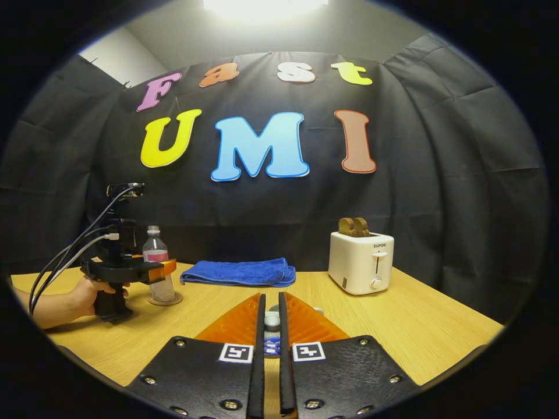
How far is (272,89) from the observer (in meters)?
0.653

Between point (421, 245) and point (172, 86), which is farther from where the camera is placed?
point (172, 86)

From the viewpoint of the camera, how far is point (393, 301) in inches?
13.22

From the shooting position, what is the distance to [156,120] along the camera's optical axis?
2.134 feet

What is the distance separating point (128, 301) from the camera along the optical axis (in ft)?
0.953

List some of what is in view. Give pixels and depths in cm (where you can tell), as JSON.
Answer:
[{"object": "blue towel", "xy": [240, 272], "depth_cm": 53.7}, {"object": "teapot lid", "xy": [272, 320]}, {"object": "white toaster", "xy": [361, 262], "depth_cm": 38.9}]

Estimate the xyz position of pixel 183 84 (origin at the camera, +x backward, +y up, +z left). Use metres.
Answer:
(-0.676, 0.765, 0.495)

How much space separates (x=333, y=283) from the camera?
0.509 meters

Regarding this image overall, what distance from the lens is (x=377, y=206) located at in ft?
2.058

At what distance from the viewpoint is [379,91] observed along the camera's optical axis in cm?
63.9

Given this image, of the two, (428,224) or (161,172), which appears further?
(161,172)

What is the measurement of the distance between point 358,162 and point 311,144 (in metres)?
0.194

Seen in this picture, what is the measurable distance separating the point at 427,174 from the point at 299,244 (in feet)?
1.942

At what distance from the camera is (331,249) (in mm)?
566

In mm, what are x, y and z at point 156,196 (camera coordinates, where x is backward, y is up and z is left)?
(-642, 62, 499)

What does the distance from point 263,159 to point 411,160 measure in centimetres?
59.3

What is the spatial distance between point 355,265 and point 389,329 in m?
0.198
